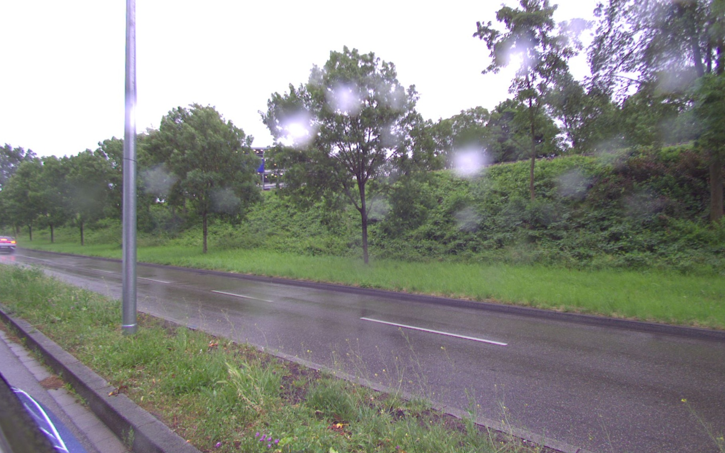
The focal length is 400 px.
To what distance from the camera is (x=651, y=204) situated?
1598 centimetres

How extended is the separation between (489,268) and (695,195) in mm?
9039

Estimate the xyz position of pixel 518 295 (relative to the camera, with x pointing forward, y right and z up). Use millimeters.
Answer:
(9675, 3801, -1626)

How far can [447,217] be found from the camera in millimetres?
22372

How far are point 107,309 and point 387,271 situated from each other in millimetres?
9921

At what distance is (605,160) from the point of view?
20882 millimetres

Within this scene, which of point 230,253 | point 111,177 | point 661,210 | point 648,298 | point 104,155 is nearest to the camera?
point 648,298

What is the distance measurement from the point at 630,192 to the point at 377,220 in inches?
533

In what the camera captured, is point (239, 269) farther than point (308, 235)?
No

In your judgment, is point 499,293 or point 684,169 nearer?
point 499,293

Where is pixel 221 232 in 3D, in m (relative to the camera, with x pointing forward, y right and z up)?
(36.77, -13.02, -0.57)

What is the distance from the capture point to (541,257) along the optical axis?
1515cm

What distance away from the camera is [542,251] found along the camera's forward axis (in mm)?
15342

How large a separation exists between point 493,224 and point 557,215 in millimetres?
2982

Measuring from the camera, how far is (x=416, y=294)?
10.9 m

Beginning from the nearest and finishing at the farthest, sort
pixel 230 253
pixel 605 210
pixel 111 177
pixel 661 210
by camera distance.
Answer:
pixel 661 210 < pixel 605 210 < pixel 230 253 < pixel 111 177

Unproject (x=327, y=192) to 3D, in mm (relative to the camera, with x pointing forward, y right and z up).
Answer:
(17373, -1549, 1425)

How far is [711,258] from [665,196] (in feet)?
11.4

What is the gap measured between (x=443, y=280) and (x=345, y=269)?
4603mm

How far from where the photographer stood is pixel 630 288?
1035 cm

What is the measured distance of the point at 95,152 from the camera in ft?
123

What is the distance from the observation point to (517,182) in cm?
2309

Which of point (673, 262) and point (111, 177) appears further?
point (111, 177)
